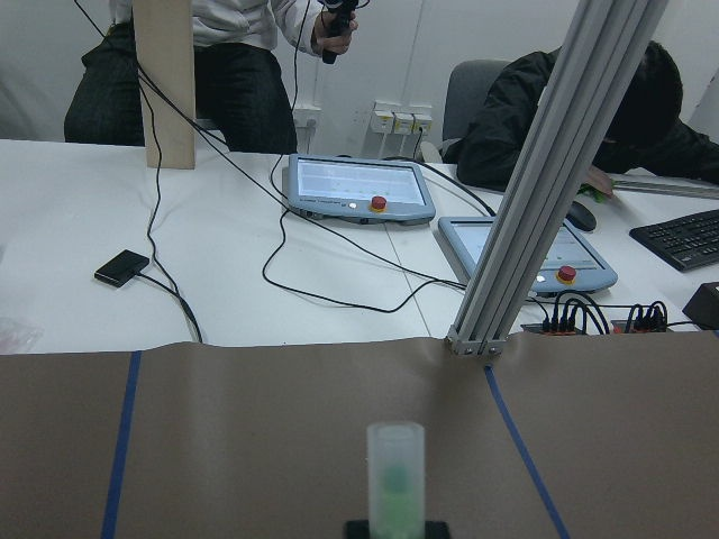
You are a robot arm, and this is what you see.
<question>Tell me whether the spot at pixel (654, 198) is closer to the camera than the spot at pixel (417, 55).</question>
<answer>Yes.</answer>
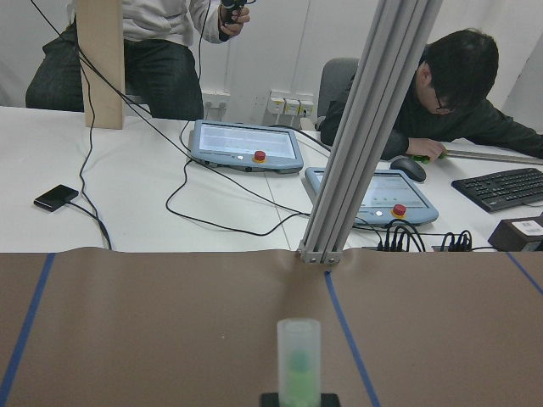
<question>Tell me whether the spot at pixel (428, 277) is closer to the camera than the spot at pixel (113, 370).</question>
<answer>No.</answer>
